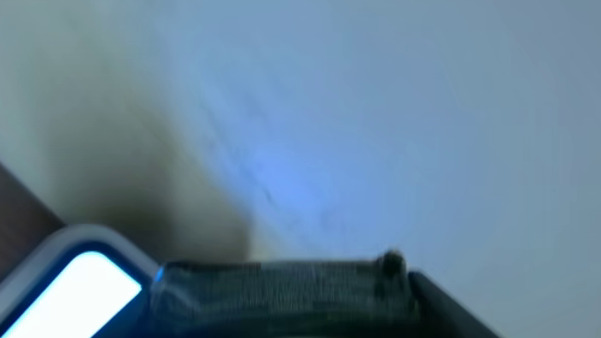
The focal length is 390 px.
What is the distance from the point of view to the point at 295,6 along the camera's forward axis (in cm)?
15.4

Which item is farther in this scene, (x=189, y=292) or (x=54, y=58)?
(x=54, y=58)

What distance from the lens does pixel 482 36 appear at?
5.89 inches

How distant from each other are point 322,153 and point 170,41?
0.280ft

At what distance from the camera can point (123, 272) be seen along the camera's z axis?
6.95 inches

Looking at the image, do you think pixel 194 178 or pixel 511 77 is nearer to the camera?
pixel 511 77

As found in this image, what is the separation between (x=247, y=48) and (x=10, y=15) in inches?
4.56

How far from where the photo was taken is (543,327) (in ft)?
0.72

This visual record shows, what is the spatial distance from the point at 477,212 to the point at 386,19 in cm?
10.0

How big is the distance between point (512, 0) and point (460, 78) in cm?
3.1

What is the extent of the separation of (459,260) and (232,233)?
4.83 inches

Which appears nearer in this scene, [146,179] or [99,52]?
[99,52]

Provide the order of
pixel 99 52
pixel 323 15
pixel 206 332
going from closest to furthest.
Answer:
pixel 206 332
pixel 323 15
pixel 99 52

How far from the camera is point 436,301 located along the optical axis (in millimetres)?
76

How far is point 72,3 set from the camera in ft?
0.55

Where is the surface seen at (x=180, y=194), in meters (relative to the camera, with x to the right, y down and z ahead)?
(-0.067, 0.014, 0.214)

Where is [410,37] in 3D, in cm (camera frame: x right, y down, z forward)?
(4.2, -5.1, 15.3)

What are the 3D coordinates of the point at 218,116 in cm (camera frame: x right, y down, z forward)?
(-4.0, -2.5, 18.5)

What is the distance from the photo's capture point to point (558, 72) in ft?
0.50

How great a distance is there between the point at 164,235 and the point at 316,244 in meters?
0.09

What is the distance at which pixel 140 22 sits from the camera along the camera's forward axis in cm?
16.6

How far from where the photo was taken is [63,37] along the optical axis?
176mm

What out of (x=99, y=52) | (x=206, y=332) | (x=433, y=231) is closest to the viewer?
(x=206, y=332)
